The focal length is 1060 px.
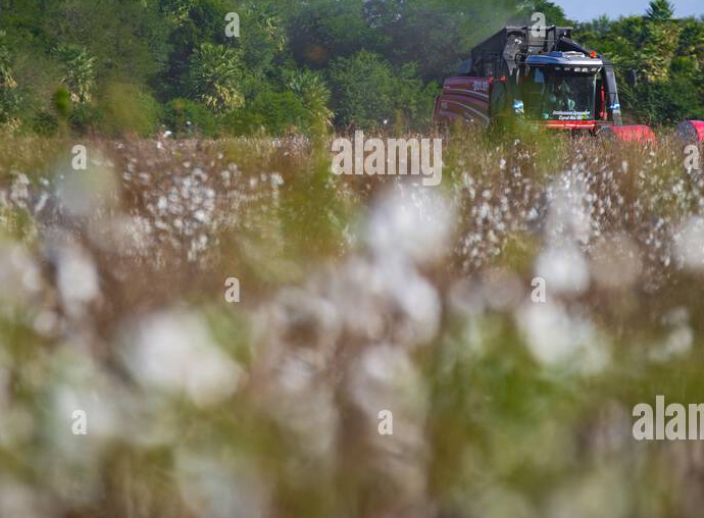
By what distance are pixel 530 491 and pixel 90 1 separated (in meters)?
76.2

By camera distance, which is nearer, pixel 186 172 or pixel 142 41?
pixel 186 172

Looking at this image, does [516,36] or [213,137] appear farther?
[516,36]

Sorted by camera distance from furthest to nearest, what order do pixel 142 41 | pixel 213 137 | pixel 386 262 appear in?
pixel 142 41, pixel 213 137, pixel 386 262

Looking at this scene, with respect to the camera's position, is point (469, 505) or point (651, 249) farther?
point (651, 249)

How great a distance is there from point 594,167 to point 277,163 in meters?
2.78

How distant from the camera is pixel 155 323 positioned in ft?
7.49

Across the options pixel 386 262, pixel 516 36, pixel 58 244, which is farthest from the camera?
pixel 516 36

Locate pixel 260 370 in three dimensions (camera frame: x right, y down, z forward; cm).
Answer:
(-19, 23, 223)

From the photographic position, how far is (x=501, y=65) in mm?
27341

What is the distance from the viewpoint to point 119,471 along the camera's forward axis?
7.03 ft

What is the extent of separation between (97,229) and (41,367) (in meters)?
2.05

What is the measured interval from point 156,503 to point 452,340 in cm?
70

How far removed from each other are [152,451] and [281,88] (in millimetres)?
77290

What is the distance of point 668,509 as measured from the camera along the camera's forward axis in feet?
7.24

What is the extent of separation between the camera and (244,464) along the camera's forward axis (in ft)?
6.96

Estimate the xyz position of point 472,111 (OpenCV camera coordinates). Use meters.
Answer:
(3.28, -4.00, 28.63)

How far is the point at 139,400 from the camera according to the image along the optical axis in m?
2.16

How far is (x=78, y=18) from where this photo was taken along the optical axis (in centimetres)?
7229

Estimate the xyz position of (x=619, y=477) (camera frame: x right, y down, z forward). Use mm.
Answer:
(551, 449, 2198)

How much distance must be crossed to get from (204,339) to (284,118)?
171 ft

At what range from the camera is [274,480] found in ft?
7.01

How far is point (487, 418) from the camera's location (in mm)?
2215
